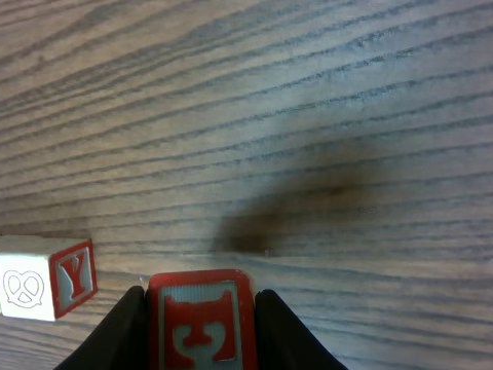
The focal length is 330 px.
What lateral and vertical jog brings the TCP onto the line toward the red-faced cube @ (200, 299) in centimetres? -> 0.3 centimeters left and 1.0 centimeters up
